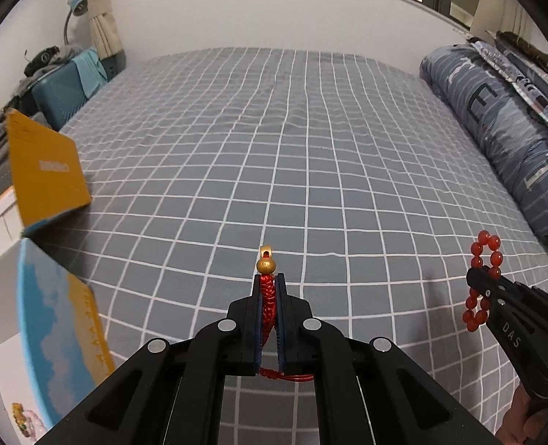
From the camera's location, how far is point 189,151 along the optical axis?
0.37 meters

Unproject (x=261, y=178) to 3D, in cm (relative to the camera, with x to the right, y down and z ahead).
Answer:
(-1.8, -6.3, 32.2)

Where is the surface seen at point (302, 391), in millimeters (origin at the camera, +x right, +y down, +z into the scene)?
(25, 144, 152)

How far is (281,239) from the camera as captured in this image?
10.09 inches

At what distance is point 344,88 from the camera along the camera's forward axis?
0.58 metres

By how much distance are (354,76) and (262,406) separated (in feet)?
2.85

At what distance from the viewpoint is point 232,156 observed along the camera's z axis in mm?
356

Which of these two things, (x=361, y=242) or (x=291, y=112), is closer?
(x=361, y=242)

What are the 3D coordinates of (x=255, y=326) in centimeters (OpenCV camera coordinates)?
(-0.6, 3.7, 7.4)

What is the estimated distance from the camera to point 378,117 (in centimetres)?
49.9

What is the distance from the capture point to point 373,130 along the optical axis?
1.484 ft

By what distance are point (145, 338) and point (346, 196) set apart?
0.30 m

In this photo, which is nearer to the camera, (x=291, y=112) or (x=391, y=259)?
(x=391, y=259)

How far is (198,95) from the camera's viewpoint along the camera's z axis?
536 millimetres

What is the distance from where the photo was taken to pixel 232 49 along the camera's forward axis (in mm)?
711

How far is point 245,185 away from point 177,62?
0.78 m

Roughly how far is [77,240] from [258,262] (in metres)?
0.30

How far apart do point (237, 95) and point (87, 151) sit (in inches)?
16.50

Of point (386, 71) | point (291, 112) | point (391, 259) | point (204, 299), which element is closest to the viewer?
point (204, 299)

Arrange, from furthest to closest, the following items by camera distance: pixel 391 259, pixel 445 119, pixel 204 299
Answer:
pixel 445 119, pixel 391 259, pixel 204 299

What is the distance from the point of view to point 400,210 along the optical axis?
296 mm

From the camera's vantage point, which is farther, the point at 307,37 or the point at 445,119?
the point at 307,37

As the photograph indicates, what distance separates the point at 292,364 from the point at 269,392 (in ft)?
0.45
